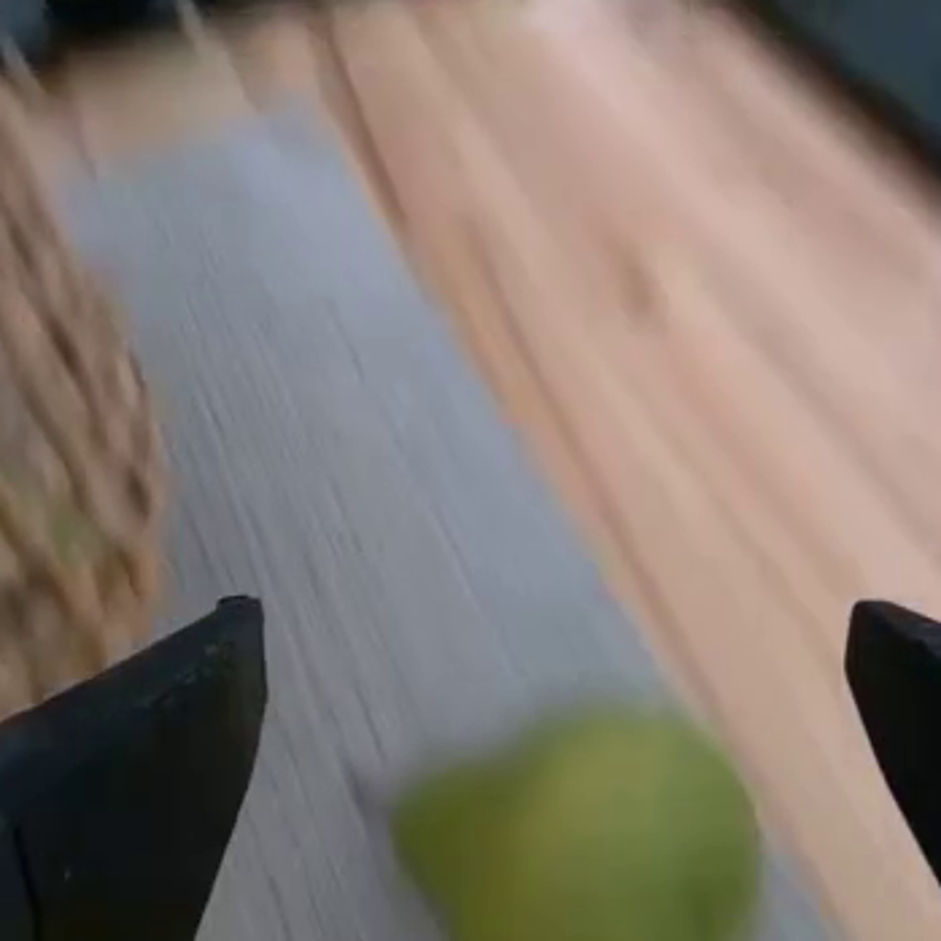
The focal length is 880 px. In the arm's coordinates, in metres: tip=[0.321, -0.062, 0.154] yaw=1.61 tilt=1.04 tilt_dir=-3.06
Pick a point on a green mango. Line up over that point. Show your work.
Green mango: at (578, 839)
Spot straight below the gripper: (574, 847)
Gap right in the image ≈ 0.001 m
Gap up in the image ≈ 0.001 m
Image right, in the arm's axes = (cos(yaw), sin(yaw)) = (cos(1.61), sin(1.61)) = (-0.039, 0.999)
Image up, in the arm's axes = (-sin(yaw), cos(yaw)) = (-0.999, -0.039)
Move = gap right × image right + gap up × image up = 0.001 × (-0.039, 0.999) + 0.001 × (-0.999, -0.039) = (-0.001, 0.001) m
Goal = tip + move = (0.321, -0.062) + (-0.001, 0.001) = (0.320, -0.061) m
Length of the move = √((-0.001)² + 0.001²) = 0.001 m
Lined up before the move (within 0.02 m)? 0.001 < 0.02, so yes
